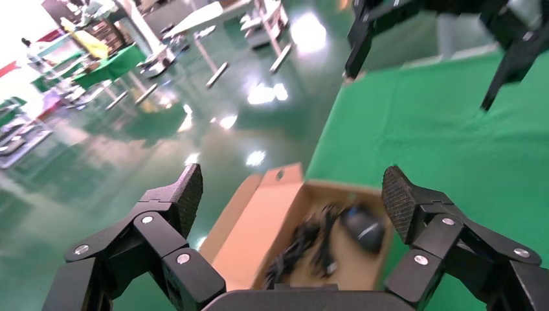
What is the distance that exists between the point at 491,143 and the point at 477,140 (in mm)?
20

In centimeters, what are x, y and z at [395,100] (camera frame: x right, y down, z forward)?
(27.9, -13.7, 65.3)

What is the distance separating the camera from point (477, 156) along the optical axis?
1.523 feet

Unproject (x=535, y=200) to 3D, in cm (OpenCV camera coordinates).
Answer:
(35.5, 5.7, 38.1)

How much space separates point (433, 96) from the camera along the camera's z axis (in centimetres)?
60.5

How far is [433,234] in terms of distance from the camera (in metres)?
0.096

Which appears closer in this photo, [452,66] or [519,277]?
[519,277]

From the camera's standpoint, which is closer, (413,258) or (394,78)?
(413,258)

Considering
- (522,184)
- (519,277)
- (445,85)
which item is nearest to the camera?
(519,277)

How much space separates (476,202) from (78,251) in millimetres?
487

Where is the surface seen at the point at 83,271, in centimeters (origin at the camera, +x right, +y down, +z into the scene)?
(-5.5, 3.3, 8.1)

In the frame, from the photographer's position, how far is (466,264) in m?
0.099

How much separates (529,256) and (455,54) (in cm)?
175.0

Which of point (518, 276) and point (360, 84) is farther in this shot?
point (360, 84)

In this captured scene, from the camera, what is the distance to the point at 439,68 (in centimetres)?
65.9

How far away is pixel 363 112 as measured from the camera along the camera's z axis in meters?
0.676

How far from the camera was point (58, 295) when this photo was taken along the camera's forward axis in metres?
0.073

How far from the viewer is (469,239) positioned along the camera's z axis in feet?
0.338

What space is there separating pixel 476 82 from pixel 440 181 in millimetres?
266

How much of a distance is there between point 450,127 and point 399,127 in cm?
9.3

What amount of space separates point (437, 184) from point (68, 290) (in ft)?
1.661

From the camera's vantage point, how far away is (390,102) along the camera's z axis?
2.153ft

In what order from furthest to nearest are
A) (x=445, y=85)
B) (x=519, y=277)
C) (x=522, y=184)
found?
(x=445, y=85)
(x=522, y=184)
(x=519, y=277)
